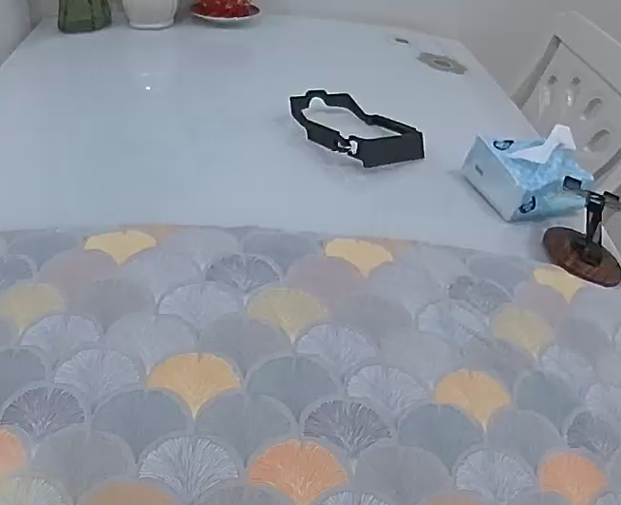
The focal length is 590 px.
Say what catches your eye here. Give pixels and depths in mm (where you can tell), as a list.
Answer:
- black strap (355, 130)
- patterned tablecloth (293, 417): 351 mm
- glossy white tabletop (159, 141): 610 mm
- tissue box (522, 179): 575 mm

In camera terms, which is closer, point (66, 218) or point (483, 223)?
point (66, 218)

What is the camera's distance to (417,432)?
358 mm

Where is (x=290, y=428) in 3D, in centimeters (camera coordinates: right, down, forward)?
(-1.2, 10.6, 34.5)

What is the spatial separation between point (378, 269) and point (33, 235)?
28.2cm

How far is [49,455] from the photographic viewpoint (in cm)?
30.2

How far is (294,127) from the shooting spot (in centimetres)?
66.8

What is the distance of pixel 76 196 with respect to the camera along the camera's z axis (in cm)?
51.8

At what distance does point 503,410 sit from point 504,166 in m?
0.29

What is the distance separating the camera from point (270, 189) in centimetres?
55.7

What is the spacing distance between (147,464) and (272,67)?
2.093 ft

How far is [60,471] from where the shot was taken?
295mm

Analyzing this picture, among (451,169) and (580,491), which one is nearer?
(580,491)

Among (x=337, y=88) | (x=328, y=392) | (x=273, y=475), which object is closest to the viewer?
(x=273, y=475)

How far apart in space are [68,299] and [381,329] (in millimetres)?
227

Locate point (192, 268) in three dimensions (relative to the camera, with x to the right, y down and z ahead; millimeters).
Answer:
(-89, 11, 438)

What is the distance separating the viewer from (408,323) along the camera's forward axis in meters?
0.43

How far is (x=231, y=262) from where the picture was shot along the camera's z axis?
0.45 m
